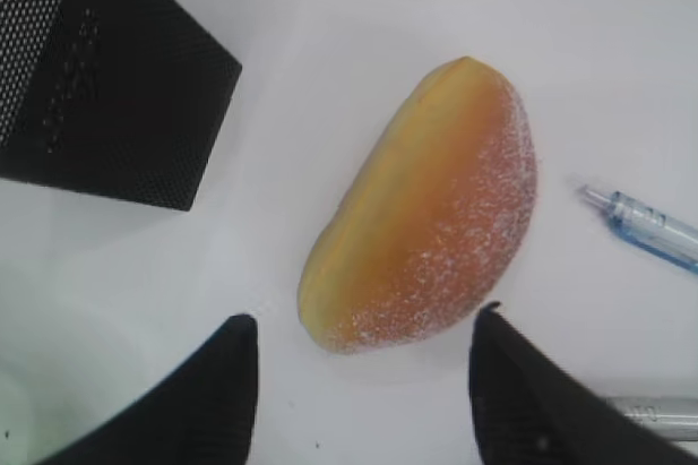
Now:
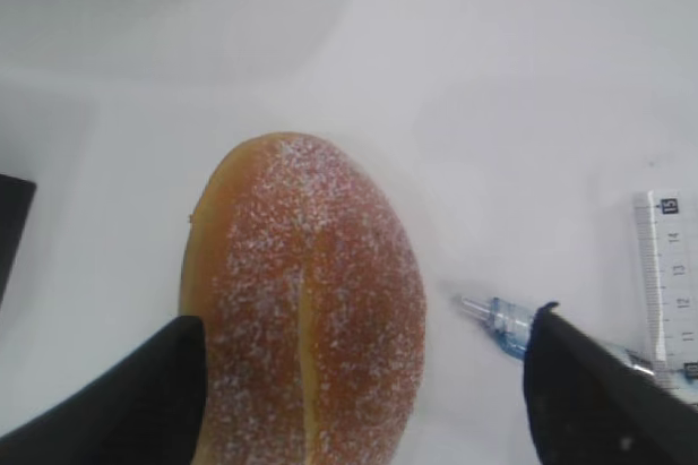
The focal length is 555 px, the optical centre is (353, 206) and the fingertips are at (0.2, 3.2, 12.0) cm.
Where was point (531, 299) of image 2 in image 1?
[645, 194]
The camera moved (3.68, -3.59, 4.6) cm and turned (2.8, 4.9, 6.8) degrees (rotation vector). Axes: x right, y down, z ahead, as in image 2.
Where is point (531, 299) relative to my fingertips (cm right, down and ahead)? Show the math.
Same point in image 1: (645, 194)
Lens distortion: small
Corrected for the turn = (645, 194) rotated by (-2.8, -4.9, -6.8) degrees = (585, 191)
Disparity in y = 191 - 299 = -108 px
Pixels from centre = 191 - 206 = -15 px
Depth = (focal length * move down - pixels from centre * move ahead) / disparity = (555 * (-3.59) - (-15) * 4.6) / (-108) = (-1992.45 - (-69)) / (-108) = -1923.45 / (-108) = 17.8 cm
Right of the camera = (x - centre x) * depth / focal length = (531 - 353) * 17.8 / 555 = 5.7 cm
Down from the camera = (y - centre y) * depth / focal length = (299 - 206) * 17.8 / 555 = 3.0 cm
Offset = (right, down, depth) - fingertips = (5.7, 3.0, 17.8) - (0.2, 3.2, 12.0) = (5.5, -0.2, 5.8) cm
Between the fingers? no
